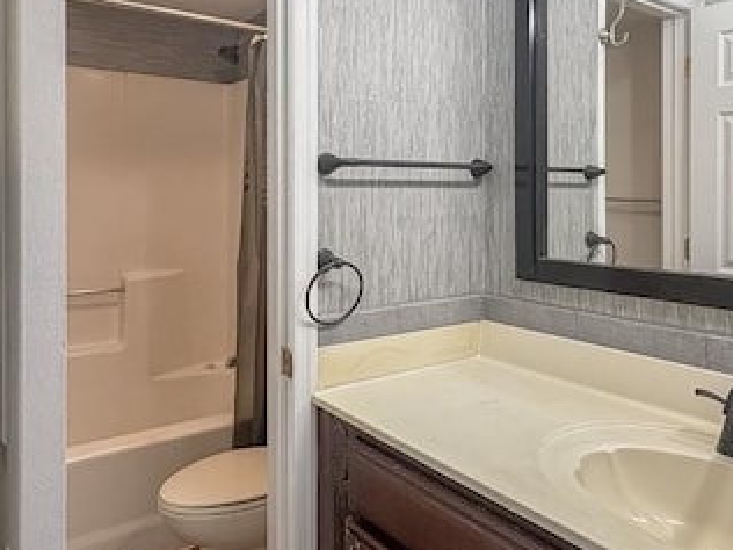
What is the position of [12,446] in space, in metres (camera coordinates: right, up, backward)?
(-0.28, -0.13, -0.53)

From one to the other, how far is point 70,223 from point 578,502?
2691mm

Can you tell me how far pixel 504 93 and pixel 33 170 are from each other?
1435 millimetres

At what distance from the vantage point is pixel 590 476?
46.2 inches

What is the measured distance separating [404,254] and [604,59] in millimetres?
692

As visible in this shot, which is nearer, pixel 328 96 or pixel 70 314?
pixel 328 96

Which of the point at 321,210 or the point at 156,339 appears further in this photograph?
the point at 156,339

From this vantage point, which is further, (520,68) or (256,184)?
(256,184)

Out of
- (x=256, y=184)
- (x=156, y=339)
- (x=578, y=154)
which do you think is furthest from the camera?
(x=156, y=339)

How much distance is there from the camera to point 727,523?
113 centimetres

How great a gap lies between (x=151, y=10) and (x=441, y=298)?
84.1 inches

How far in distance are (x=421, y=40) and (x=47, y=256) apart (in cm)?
128

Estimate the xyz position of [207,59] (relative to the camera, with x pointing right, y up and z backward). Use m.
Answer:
(-0.83, 1.15, -3.17)

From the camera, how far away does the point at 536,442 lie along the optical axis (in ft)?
3.94

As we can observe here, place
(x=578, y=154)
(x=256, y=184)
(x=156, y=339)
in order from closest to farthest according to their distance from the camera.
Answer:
(x=578, y=154) < (x=256, y=184) < (x=156, y=339)

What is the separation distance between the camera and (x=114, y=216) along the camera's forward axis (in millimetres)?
3097

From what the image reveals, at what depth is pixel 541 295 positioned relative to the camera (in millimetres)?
1658

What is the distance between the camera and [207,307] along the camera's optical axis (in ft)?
11.2

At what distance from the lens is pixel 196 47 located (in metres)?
3.13

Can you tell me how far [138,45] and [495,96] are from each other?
2.02m

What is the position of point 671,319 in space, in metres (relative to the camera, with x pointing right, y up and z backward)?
(0.66, -0.09, -1.38)

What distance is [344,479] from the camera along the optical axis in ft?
4.59

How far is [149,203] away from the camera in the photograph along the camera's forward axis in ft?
10.5
